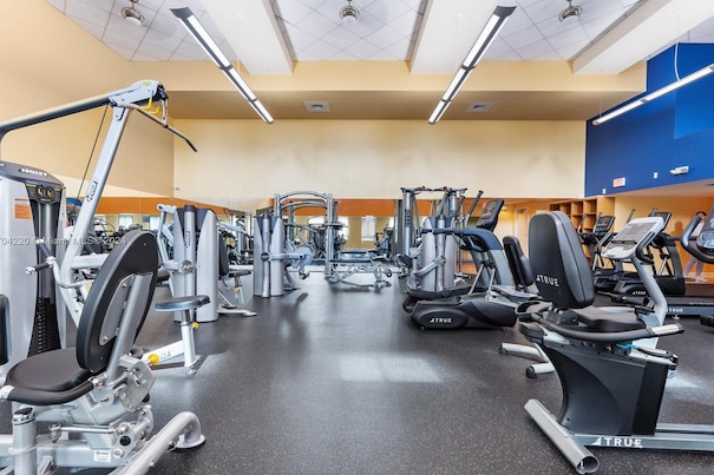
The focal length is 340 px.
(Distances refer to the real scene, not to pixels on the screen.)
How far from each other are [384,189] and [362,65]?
334cm

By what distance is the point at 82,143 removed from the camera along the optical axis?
618 centimetres

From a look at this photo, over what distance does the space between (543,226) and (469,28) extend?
530 cm

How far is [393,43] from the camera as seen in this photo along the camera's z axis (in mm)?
6783

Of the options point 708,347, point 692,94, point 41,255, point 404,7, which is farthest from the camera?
point 692,94

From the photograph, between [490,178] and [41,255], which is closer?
[41,255]

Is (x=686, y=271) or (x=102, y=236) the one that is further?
(x=686, y=271)

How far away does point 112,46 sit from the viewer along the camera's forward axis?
6857 millimetres

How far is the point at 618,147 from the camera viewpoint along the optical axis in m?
8.54

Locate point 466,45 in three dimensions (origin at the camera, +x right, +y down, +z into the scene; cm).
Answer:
(200, -350, 627)

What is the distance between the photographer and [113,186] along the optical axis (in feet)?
24.0

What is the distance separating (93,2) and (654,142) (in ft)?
36.8

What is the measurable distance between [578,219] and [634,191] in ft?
6.29

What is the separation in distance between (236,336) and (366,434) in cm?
209

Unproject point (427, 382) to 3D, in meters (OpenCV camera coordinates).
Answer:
(0.51, 1.05, 2.46)

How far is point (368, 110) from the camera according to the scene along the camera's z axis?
8897 mm

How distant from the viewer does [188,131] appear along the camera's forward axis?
959 centimetres

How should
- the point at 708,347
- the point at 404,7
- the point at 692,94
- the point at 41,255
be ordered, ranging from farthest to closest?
the point at 692,94 > the point at 404,7 > the point at 708,347 > the point at 41,255

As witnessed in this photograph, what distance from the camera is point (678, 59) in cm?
726

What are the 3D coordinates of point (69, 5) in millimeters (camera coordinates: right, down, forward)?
(-4726, -3814, 5574)

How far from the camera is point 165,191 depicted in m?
9.19

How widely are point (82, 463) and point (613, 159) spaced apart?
429 inches
